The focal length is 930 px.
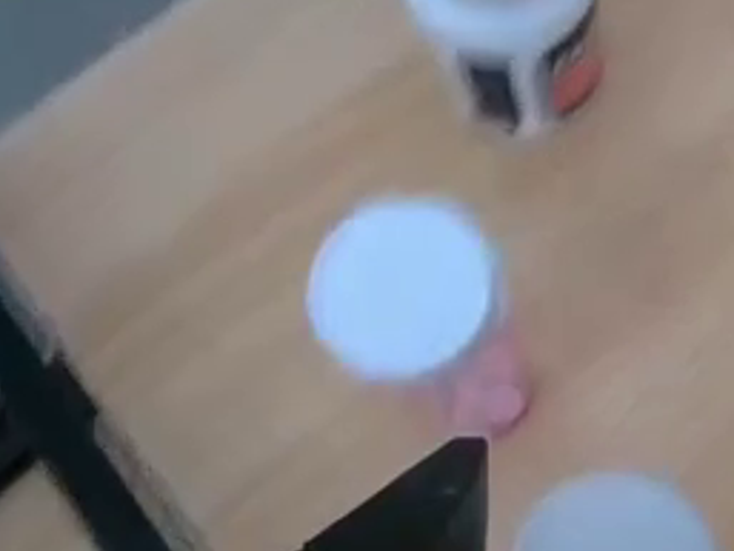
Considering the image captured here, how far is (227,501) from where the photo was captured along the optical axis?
0.630 ft

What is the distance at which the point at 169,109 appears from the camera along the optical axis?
226 mm

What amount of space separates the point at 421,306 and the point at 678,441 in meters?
0.07

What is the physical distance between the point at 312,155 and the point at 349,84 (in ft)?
0.06

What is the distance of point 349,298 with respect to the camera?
135 millimetres

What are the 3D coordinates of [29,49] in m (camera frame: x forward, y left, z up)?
(1.451, 0.467, 0.319)

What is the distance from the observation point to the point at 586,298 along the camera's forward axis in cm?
18.4

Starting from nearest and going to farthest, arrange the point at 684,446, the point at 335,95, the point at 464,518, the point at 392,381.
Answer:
the point at 464,518, the point at 392,381, the point at 684,446, the point at 335,95

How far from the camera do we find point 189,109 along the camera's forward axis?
225 mm

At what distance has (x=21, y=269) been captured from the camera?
0.22 m

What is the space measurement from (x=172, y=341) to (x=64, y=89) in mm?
70

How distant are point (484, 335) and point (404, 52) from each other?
0.10 meters

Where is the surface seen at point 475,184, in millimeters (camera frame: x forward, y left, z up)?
(199, -24, 19)

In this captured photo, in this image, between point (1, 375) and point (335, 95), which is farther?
point (335, 95)

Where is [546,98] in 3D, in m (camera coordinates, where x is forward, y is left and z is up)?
(0.183, -0.036, 0.035)

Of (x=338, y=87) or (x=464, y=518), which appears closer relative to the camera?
(x=464, y=518)

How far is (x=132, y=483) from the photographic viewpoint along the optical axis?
0.17 meters

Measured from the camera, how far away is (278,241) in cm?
20.8

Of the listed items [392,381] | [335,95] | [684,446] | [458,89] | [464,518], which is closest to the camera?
[464,518]

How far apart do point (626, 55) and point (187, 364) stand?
11.6 cm

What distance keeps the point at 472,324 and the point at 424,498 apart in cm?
4.5

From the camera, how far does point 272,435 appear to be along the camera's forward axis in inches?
7.63

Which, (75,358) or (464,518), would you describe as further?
(75,358)
